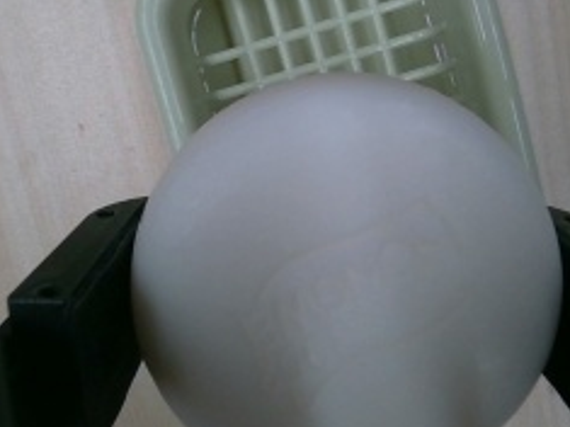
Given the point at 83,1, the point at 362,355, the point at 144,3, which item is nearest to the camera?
the point at 362,355

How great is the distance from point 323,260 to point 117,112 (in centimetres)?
11.9

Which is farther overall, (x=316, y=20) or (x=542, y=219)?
(x=316, y=20)

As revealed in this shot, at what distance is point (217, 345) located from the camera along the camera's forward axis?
0.07 m

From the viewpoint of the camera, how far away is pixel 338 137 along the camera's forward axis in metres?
0.07

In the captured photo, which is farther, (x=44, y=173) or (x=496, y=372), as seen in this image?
(x=44, y=173)

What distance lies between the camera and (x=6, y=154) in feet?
0.54

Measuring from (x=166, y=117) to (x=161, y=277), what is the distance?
0.07m

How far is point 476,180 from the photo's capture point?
6.8 centimetres

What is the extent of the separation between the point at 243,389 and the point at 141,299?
0.02 metres

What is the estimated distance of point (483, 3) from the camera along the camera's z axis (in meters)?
0.12

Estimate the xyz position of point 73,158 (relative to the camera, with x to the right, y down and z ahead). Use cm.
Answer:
(-6.7, -1.7, 16.6)

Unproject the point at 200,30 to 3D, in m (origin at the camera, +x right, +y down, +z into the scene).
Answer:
(-0.023, -0.050, 0.140)

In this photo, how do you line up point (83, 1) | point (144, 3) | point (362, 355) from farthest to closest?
point (83, 1) → point (144, 3) → point (362, 355)

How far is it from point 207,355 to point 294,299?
1.4 centimetres

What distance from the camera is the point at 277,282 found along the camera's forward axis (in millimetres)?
67

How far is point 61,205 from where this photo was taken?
168 millimetres

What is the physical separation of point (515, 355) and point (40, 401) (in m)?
0.06

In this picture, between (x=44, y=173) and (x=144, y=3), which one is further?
(x=44, y=173)

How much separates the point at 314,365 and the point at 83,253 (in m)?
0.04

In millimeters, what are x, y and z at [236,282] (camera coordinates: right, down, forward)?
(-6, 9, 68)

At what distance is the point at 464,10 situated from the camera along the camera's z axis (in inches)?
4.97

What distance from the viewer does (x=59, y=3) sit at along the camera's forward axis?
158 millimetres
